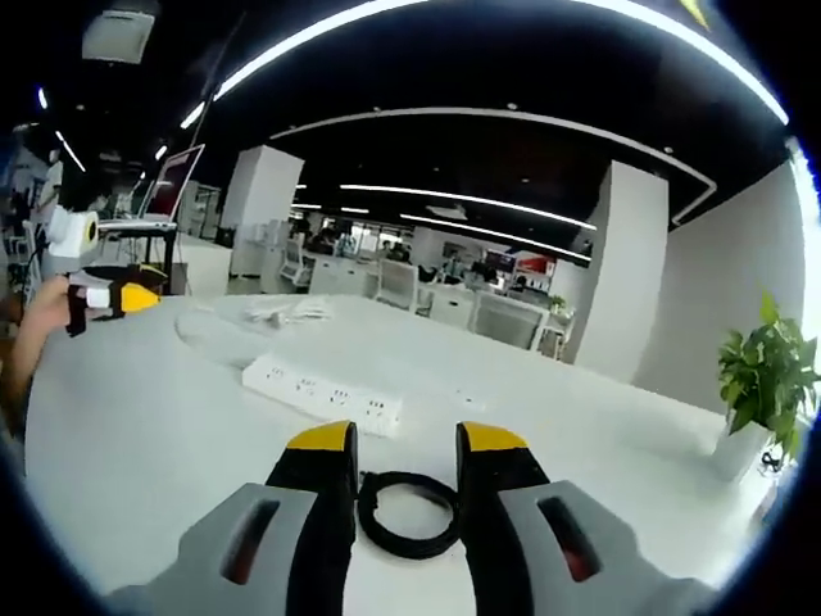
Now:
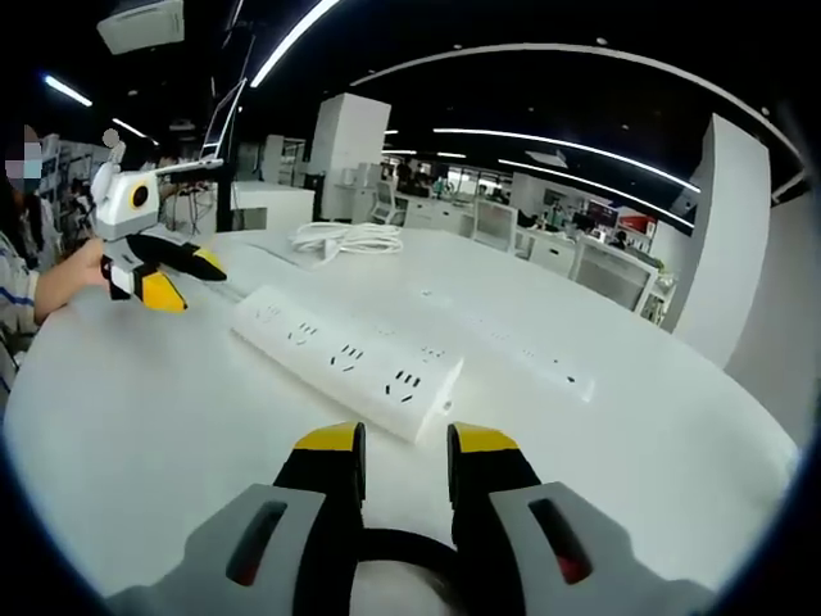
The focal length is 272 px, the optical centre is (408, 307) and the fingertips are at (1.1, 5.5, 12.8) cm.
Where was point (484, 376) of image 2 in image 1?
[415, 409]
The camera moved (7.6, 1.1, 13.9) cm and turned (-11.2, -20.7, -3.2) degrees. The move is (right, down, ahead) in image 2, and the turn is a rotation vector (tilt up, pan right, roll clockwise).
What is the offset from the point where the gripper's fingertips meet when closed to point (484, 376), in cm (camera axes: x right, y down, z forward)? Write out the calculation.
Match in image 1: (415, 409)
Lens distortion: too large to triangulate
Estimated depth ≈ 24.5 cm
Right of the camera ≈ 7.2 cm
Down from the camera ≈ 6.6 cm
Offset = (right, down, depth) - fingertips = (7.2, 6.6, 24.5) - (1.1, 5.5, 12.8) = (6.1, 1.1, 11.7) cm
Between the fingers? no
